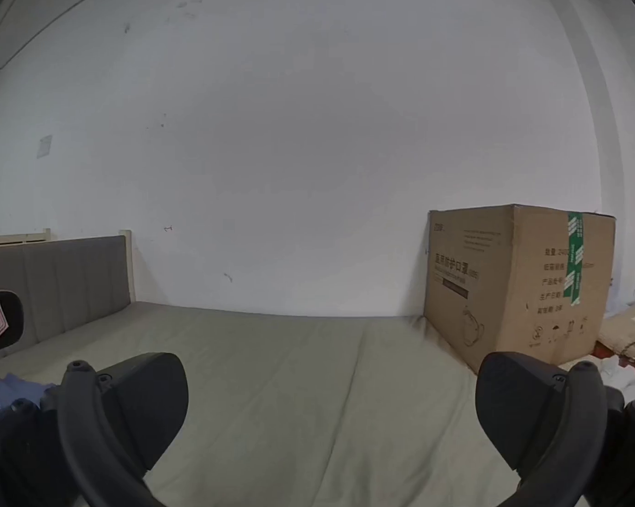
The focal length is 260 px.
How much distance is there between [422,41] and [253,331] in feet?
5.306

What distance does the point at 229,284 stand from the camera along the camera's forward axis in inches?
46.80

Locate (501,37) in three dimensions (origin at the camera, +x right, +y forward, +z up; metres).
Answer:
(1.100, 0.916, 1.275)

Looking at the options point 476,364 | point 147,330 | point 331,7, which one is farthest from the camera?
point 331,7

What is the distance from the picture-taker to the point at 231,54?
1.049m

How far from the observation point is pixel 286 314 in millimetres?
1190

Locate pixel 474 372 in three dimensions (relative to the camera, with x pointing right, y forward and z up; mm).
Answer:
(462, 637, -367)

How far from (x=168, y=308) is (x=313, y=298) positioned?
0.722 meters

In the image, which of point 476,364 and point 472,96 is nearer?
point 476,364

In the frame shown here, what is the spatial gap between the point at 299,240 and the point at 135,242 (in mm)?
893

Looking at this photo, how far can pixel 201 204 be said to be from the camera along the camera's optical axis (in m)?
1.150

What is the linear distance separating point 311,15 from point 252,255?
4.316 ft

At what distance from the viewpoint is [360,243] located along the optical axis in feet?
3.761

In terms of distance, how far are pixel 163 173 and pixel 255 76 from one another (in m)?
0.667

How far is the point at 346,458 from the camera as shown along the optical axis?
0.387 meters

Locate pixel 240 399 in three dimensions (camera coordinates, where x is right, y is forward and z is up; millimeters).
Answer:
(-186, 554, -355)

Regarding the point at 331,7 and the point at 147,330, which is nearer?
the point at 147,330

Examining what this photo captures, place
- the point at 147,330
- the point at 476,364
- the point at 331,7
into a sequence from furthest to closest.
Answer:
the point at 331,7, the point at 147,330, the point at 476,364

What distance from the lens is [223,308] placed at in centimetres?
120.3

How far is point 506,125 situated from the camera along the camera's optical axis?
3.317 feet

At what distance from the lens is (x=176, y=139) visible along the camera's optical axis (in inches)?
43.89

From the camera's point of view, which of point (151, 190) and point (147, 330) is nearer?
point (147, 330)

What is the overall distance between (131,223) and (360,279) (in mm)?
1223
